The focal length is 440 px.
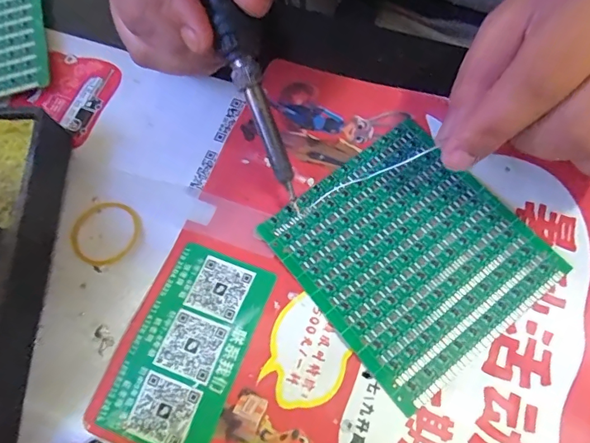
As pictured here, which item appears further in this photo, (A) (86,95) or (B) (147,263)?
(A) (86,95)

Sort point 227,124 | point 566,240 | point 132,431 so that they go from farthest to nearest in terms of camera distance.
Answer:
point 227,124, point 566,240, point 132,431

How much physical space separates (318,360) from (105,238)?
11.4cm

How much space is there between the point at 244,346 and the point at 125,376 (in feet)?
0.161

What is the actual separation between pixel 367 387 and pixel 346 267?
50 mm

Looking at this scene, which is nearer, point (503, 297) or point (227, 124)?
point (503, 297)

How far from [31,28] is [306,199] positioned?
18.7 cm

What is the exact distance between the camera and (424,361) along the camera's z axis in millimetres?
178

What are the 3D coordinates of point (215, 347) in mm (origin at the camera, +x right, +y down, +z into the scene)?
(-32, 51, 182)

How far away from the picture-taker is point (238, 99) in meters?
0.235

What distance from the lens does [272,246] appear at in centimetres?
19.9

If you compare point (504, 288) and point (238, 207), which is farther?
point (238, 207)

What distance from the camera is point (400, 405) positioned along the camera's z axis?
0.565ft

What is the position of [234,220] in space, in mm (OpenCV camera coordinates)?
(-28, -1, 208)

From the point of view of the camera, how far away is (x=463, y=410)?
17.2 centimetres

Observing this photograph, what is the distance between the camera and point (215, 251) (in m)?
0.202

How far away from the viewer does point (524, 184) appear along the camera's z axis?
21.3 cm

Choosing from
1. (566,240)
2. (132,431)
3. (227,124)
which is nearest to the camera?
(132,431)

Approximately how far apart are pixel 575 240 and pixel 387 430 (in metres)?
0.119

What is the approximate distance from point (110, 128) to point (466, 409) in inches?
8.35

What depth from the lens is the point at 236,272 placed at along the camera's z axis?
0.197 metres

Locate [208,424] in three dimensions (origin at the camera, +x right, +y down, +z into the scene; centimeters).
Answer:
(-3.4, 7.9, 17.4)

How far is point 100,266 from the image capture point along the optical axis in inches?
7.99
